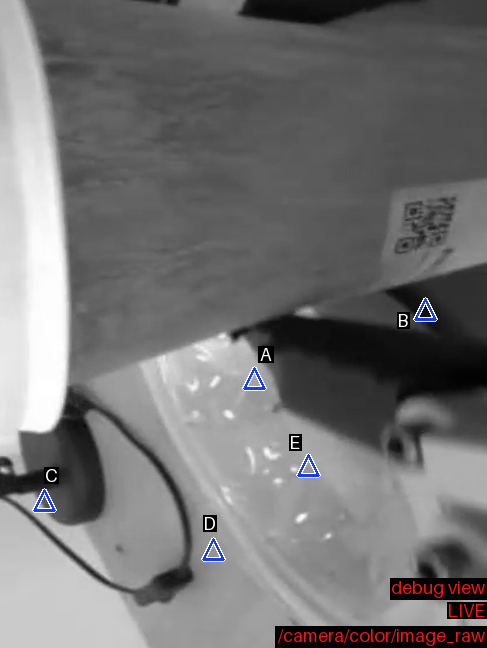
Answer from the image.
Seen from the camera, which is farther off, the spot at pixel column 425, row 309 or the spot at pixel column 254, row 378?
I think the spot at pixel column 254, row 378.
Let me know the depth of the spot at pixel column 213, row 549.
Somewhere near 50.2 centimeters.
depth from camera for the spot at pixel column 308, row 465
31.1 centimeters or so.
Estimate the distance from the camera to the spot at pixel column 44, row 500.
Approximately 71.6 centimeters.
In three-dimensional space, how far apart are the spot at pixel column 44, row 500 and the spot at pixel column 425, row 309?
I'd say 53.2 centimeters.
